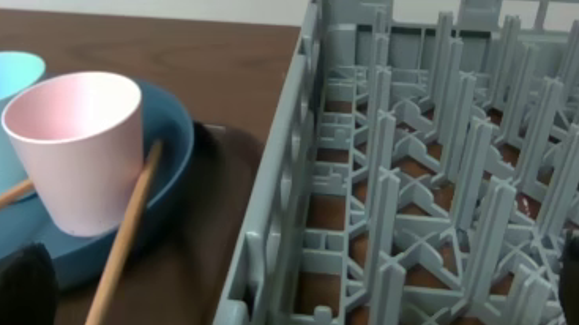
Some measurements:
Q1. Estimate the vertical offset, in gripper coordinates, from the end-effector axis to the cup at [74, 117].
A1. Down by 0.076 metres.

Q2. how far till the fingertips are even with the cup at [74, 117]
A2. Approximately 0.220 metres.

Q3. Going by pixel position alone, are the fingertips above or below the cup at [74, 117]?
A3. Below.

